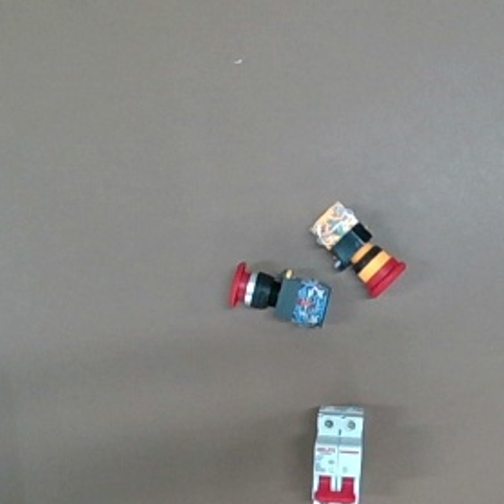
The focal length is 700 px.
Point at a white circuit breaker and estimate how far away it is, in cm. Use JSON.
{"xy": [338, 459], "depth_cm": 52.8}
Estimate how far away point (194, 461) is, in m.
0.595
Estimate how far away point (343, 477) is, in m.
0.527
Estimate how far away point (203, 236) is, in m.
0.578
